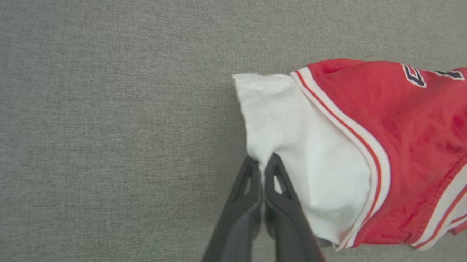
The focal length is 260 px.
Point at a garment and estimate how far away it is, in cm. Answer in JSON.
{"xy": [415, 148], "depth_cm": 17.6}
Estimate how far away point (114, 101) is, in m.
0.168
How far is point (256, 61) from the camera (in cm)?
20.3
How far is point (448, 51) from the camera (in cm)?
27.5
